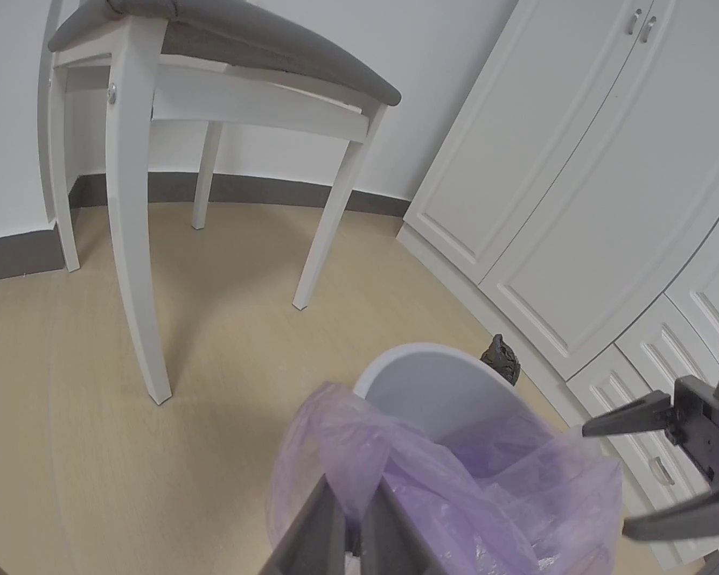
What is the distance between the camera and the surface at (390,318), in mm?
691 mm.

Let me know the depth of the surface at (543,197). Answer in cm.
69.7 cm.

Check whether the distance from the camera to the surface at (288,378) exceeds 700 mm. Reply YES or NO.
NO.

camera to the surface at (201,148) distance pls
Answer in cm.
68.6 cm.

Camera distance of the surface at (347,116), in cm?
33.4 cm.

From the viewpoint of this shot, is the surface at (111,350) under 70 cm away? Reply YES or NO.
YES.

